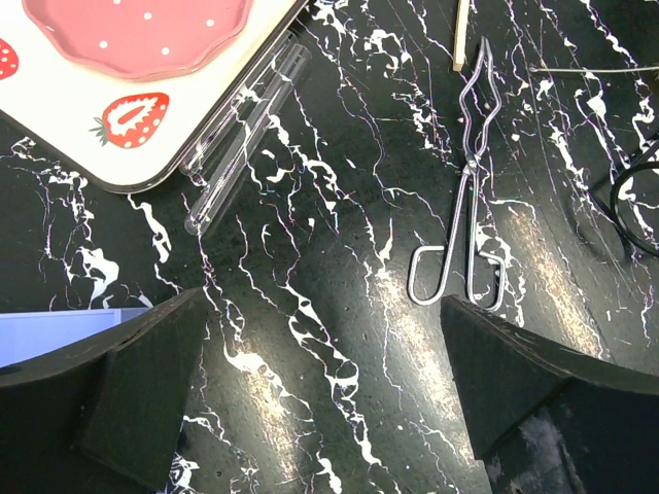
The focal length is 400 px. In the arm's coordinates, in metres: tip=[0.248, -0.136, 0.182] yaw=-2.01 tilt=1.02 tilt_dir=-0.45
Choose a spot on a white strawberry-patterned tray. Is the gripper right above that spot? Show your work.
White strawberry-patterned tray: at (122, 131)
Where the gripper would land: (322, 307)
Error right in the image ≈ -0.168 m
Error up in the image ≈ 0.141 m
Image right, in the arm's axes = (cos(yaw), sin(yaw)) = (cos(-2.01), sin(-2.01)) = (-0.425, -0.905)
Image up, in the arm's axes = (-sin(yaw), cos(yaw)) = (0.905, -0.425)
Move = error right · image right + error up · image up = -0.168 · (-0.425, -0.905) + 0.141 · (0.905, -0.425) = (0.199, 0.092) m
Target = tip + move = (0.248, -0.136) + (0.199, 0.092) = (0.447, -0.044) m
Length of the move = √(0.199² + 0.092²) = 0.219 m
Lined up (within 0.02 m)? 0.219 ≥ 0.02, so no
